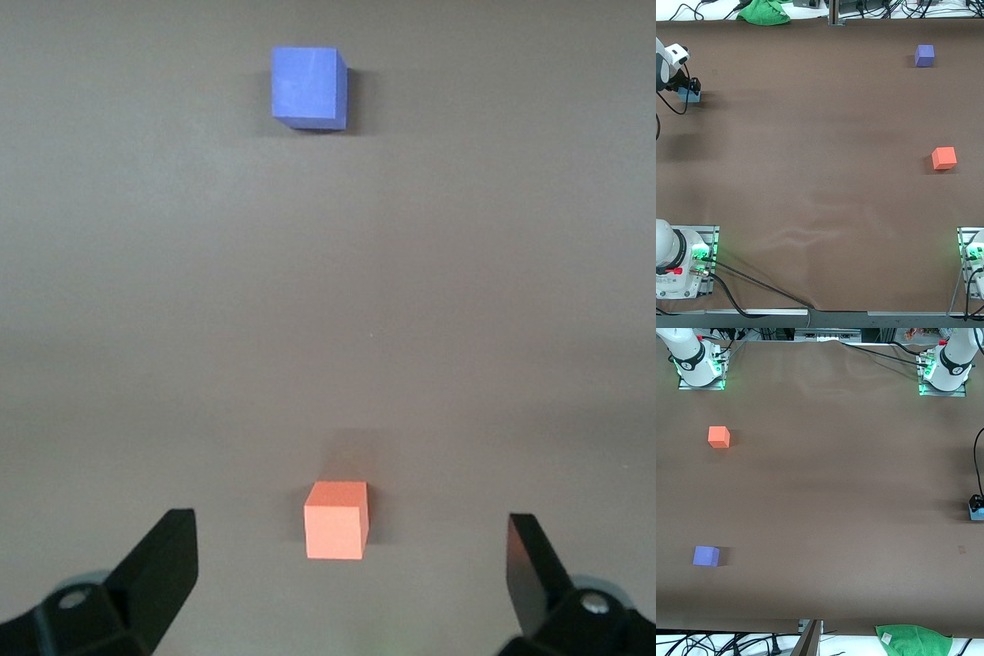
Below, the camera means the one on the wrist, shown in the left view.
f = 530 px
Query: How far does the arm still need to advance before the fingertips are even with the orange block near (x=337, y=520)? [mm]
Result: approximately 385 millimetres
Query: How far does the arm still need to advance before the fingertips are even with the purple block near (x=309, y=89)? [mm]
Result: approximately 345 millimetres
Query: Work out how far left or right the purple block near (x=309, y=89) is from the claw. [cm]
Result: 6.0 centimetres to the left
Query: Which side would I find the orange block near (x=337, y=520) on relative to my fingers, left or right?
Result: left
